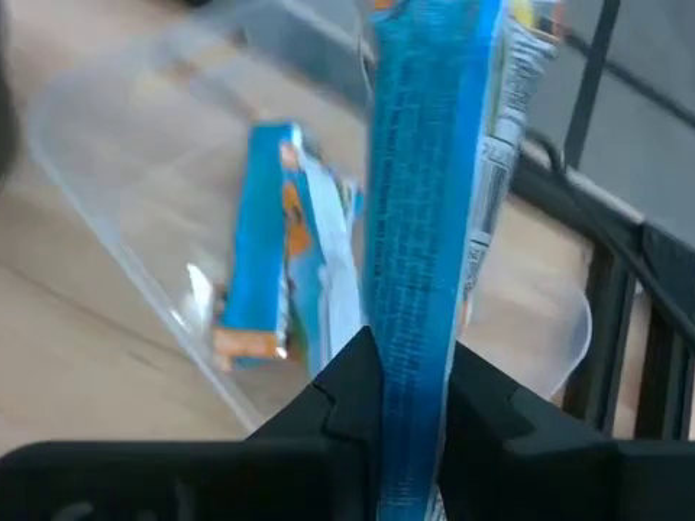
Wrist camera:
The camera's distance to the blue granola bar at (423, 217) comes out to 7.4 centimetres.
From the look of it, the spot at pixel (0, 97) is 17.6 centimetres from the camera.
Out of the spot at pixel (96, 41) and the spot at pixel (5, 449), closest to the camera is the spot at pixel (5, 449).
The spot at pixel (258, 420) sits 22.2 centimetres from the camera.
